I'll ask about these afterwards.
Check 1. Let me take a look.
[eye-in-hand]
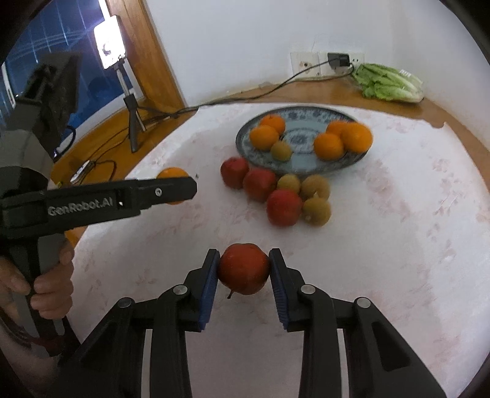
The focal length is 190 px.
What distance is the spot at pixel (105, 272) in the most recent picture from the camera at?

174 millimeters

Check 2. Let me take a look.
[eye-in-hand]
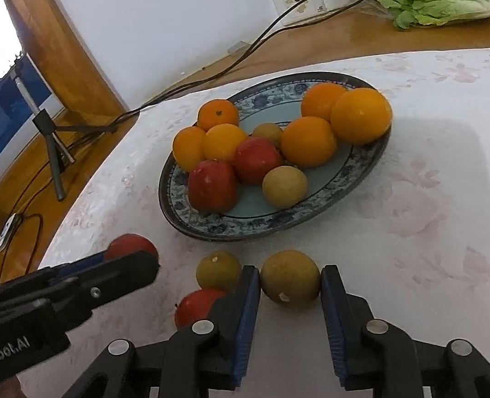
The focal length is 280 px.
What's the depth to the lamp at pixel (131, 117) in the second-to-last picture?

382 millimeters

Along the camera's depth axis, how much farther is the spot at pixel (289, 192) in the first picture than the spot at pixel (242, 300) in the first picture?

23 millimeters

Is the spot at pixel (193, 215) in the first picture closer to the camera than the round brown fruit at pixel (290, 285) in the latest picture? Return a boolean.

False

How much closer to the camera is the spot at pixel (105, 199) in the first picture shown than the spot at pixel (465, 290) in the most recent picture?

21 millimeters

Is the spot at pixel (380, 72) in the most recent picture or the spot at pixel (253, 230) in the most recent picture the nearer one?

The spot at pixel (253, 230) in the most recent picture

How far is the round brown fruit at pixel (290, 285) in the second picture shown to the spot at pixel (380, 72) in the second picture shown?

223 millimeters

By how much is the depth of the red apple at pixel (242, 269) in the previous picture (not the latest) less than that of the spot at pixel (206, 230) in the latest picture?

67 millimeters

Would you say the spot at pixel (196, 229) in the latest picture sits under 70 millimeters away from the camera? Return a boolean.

False

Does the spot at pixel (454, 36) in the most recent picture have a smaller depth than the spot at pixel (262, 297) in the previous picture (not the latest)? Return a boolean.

False

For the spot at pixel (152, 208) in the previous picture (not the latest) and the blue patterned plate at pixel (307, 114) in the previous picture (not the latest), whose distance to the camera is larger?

The blue patterned plate at pixel (307, 114) in the previous picture (not the latest)

